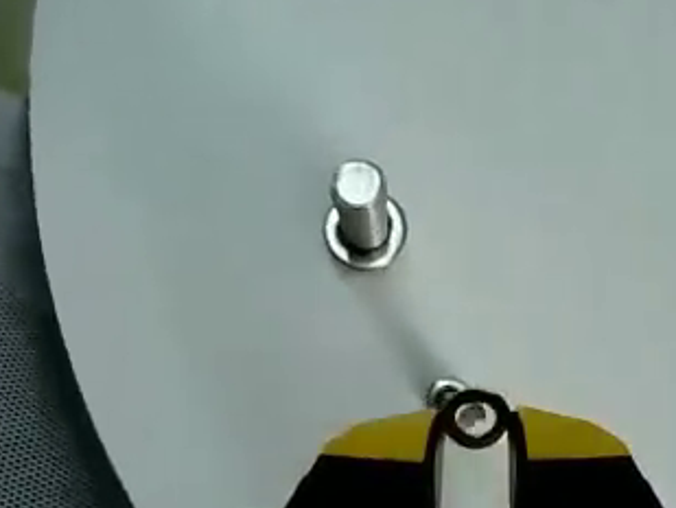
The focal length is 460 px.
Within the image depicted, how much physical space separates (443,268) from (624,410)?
113 mm

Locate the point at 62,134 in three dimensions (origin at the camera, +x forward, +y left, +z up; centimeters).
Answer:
(25.5, 18.4, 6.8)

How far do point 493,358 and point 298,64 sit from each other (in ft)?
0.607

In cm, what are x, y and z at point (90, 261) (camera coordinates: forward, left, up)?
(23.0, 13.8, -0.7)

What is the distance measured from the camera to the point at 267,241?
0.725 ft

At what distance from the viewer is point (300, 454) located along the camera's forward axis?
19.6 cm

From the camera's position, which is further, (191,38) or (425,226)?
(191,38)

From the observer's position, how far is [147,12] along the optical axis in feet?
0.897

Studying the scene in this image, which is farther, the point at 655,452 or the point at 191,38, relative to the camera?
the point at 191,38

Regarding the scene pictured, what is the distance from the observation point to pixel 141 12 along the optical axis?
27.4 cm

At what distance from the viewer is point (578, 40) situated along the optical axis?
23.3 centimetres

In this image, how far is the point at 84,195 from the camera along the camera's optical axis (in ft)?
0.790

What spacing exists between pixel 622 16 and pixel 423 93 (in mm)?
157

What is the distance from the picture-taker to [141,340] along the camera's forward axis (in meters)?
0.216

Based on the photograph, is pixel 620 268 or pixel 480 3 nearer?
pixel 620 268

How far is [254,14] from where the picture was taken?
0.853 ft

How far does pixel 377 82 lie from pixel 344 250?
0.099m
